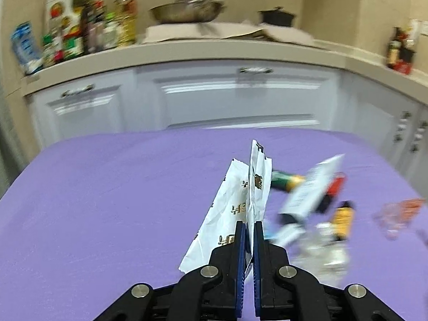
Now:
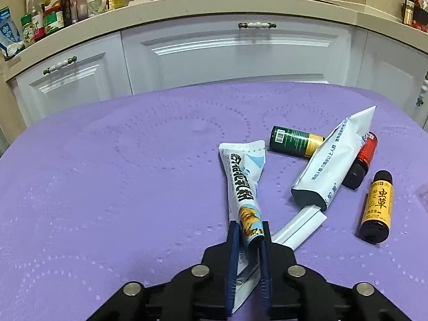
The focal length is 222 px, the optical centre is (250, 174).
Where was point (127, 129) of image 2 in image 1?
[152, 162]
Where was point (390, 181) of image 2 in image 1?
[353, 208]
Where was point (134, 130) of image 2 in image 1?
[158, 164]
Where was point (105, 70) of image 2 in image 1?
[119, 101]
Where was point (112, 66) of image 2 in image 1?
[125, 99]
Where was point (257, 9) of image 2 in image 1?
[256, 56]
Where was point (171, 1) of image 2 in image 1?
[180, 45]
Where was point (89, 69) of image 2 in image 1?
[104, 98]
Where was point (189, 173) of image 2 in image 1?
[207, 201]
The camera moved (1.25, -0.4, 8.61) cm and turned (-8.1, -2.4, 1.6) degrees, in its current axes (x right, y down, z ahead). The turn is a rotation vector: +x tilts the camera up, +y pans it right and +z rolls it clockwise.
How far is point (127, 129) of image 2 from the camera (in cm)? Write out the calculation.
Match in image 1: (152, 162)
Lens distortion: too large to triangulate
Depth by eye ≈ 25.3 cm
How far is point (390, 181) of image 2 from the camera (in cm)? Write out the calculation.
Match in image 1: (353, 208)
Lens distortion: too large to triangulate
Depth by eye ≈ 16.9 cm
